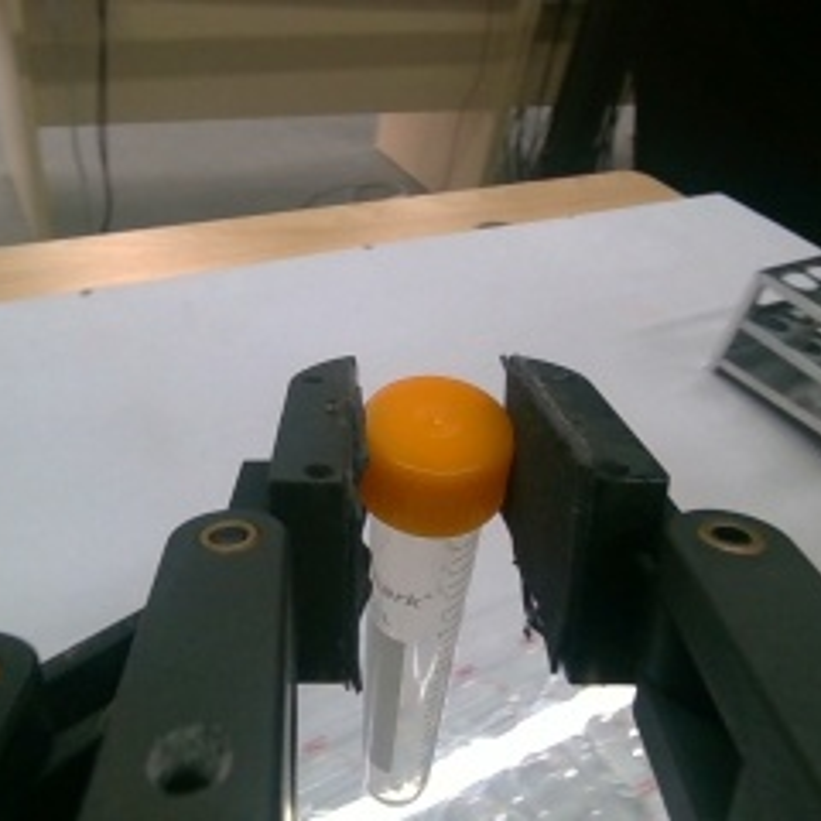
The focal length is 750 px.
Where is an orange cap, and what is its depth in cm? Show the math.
Pixel: (439, 429)
Edges: (371, 456), (511, 456)
Apparent size = 511 - 371 = 140 px
Real size ~ 1.9 cm
Distance from the camera = focal length * real size / apparent size = 750 * 1.9 / 140 = 10.2 cm
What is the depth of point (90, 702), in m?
0.069
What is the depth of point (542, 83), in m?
1.818
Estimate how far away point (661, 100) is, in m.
1.498
